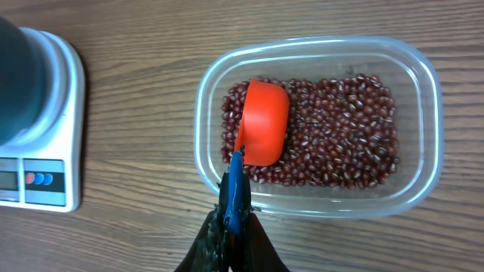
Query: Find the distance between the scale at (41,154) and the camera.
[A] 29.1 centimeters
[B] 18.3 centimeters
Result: A
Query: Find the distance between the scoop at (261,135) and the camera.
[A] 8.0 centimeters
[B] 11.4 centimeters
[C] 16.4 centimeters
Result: C
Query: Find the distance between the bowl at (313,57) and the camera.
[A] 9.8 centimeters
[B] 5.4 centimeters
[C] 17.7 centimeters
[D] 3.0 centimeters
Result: C
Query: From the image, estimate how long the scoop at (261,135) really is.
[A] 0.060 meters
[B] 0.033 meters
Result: A
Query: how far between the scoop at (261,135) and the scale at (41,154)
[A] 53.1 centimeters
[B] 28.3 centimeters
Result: B
